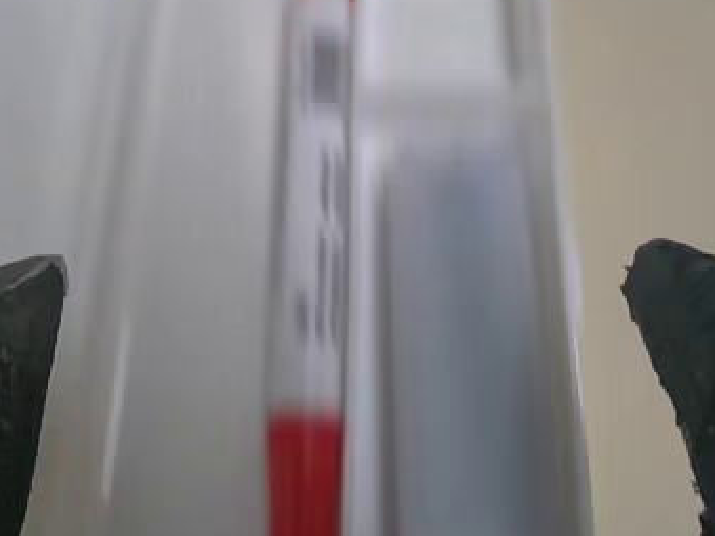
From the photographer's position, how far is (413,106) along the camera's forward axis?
7.32 inches

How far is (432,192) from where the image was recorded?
0.178 m

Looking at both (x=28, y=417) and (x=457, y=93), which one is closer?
(x=28, y=417)

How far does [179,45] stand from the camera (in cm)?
19.1

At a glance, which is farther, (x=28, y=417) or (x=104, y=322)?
(x=104, y=322)

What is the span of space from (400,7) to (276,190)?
0.056 meters

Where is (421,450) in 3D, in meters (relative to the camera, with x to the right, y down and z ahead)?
(0.012, 0.034, 0.158)

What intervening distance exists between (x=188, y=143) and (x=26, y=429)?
10.8 cm

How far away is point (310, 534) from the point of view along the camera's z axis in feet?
0.505

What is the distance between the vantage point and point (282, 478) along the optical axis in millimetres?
158

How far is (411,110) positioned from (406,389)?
63mm

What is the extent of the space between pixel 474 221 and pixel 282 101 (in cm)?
5.1

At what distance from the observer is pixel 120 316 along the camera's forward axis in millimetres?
168

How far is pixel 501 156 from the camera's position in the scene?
18.1 centimetres

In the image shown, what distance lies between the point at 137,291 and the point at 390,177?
0.193 ft

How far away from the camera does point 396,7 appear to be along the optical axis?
195 mm

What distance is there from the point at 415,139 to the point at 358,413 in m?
0.061

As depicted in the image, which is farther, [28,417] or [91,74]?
[91,74]

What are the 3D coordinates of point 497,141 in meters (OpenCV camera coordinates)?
(0.030, -0.028, 0.182)

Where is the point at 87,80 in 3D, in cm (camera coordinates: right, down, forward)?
(-6.3, -4.4, 18.6)

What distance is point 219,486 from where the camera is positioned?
15.9 cm
